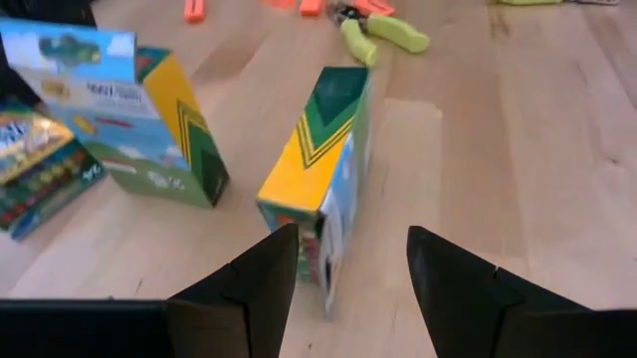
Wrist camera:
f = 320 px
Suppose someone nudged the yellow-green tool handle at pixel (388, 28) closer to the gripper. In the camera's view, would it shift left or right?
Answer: Left.
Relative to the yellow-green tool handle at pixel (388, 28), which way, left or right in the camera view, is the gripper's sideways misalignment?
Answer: Left.
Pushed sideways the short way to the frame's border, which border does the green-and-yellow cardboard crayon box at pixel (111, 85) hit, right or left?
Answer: Left.
